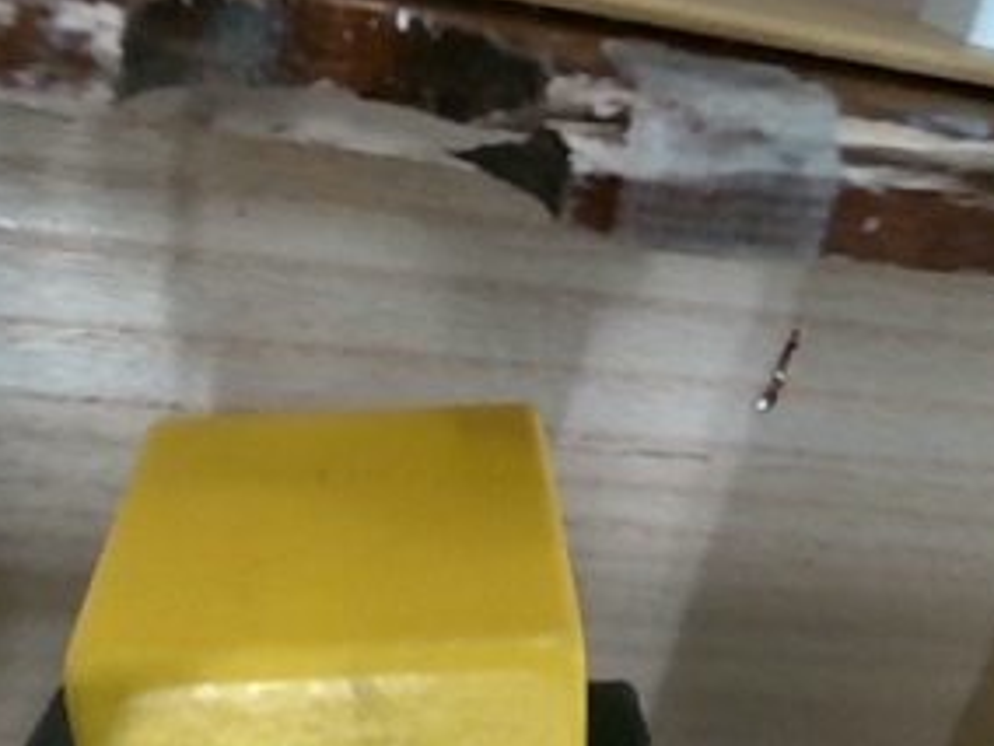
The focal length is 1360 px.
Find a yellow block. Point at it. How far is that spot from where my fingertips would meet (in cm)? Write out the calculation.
Where the fingertips would meet: pixel (346, 744), depth ~ 16.4 cm
Yellow block: pixel (330, 628), depth ~ 12.6 cm
Forward = object depth - fingertip depth = 12.6 - 16.4 = -3.8 cm
Right of the fingertips ~ 0.1 cm
Down from the fingertips ~ -2.5 cm
Total distance = sqrt(forward**2 + right**2 + down**2) = sqrt((-3.8)**2 + 0.1**2 + (-2.5)**2) = 4.5 cm
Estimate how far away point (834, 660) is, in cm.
24.0
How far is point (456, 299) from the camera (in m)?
0.193
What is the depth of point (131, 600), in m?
0.130
